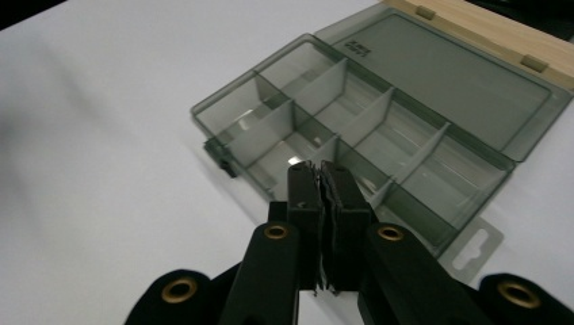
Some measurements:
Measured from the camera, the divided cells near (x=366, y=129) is 238 millimetres away.
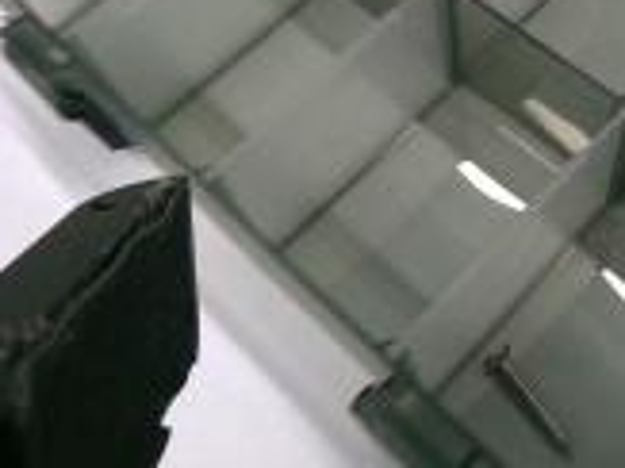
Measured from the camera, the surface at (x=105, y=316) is 77 millimetres away.
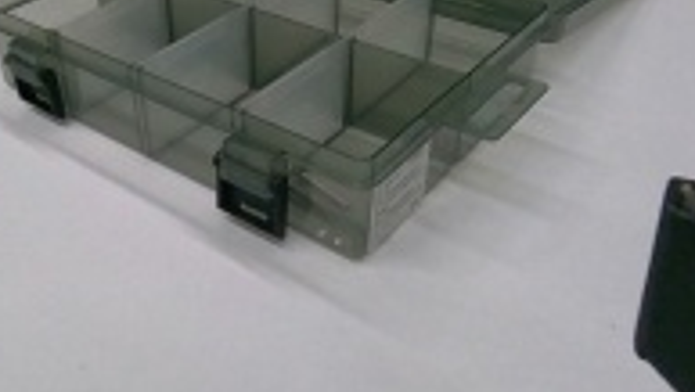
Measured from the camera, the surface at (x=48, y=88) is 292 millimetres away.
